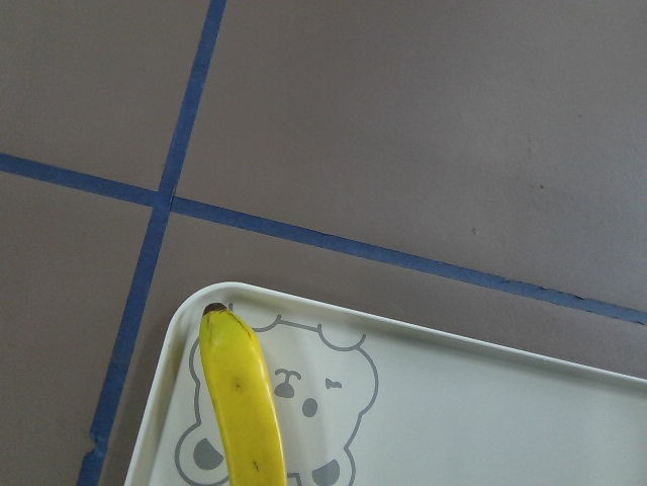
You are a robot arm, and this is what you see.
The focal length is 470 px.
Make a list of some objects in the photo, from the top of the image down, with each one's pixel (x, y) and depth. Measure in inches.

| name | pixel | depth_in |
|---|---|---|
| yellow banana | [237, 376] | 9.1 |
| white tray | [363, 399] | 11.2 |

